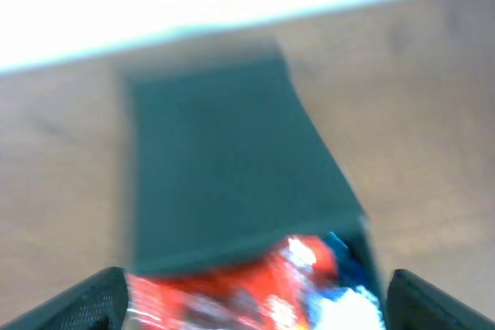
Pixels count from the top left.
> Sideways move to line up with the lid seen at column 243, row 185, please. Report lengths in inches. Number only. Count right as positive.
-0.4
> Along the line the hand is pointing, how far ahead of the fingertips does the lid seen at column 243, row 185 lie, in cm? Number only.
20.3
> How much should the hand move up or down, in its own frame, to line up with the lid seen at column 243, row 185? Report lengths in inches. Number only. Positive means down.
2.9
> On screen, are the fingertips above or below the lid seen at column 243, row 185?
below
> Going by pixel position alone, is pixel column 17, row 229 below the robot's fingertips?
no
